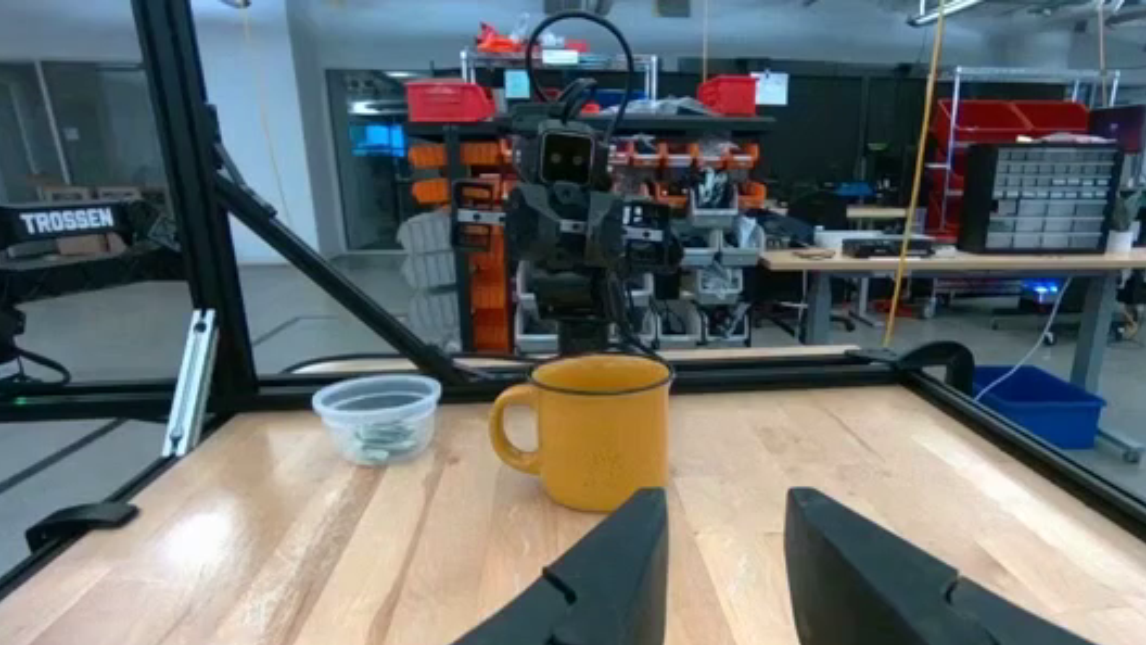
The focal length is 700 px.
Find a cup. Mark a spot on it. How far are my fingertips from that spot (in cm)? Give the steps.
Where the fingertips would meet: at (722, 514), depth ≈ 10.9 cm
Cup: at (580, 474), depth ≈ 49.9 cm
Forward = object depth - fingertip depth = 49.9 - 10.9 = 39.0 cm
Right of the fingertips ≈ -6.3 cm
Down from the fingertips ≈ 3.8 cm
Straight-line distance = √(forward² + right² + down²) = √(39.0² + (-6.3)² + 3.8²) = 39.7 cm
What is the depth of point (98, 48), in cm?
444.8
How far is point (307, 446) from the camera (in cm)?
63.2
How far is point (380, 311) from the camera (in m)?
0.71
